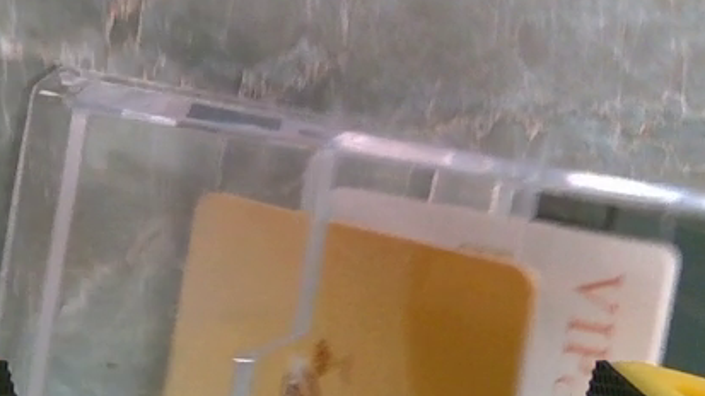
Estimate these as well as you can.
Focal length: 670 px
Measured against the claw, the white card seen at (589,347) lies right.
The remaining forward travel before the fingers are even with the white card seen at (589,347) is 0.014 m.
